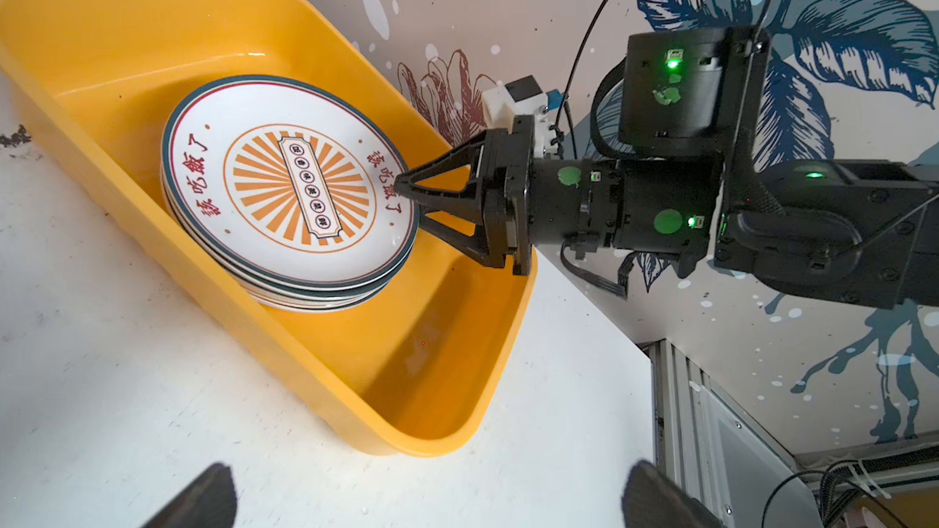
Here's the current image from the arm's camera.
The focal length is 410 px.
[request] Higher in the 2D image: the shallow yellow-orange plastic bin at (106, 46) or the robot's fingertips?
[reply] the shallow yellow-orange plastic bin at (106, 46)
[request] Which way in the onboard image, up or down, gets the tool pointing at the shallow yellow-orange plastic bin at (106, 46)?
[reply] up
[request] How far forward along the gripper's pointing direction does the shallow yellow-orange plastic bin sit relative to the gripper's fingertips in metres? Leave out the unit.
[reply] 0.250
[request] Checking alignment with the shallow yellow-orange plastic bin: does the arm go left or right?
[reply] left
